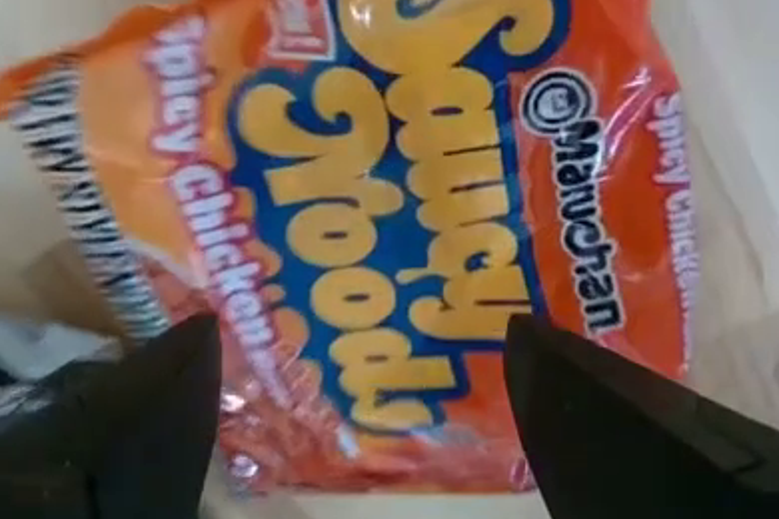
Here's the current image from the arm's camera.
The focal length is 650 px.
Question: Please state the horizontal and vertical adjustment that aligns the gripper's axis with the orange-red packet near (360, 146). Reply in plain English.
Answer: Jog 0.2 centimetres left and 3.1 centimetres up.

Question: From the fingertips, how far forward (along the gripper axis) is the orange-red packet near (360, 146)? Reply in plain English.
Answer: The orange-red packet near (360, 146) is 0.8 centimetres ahead.

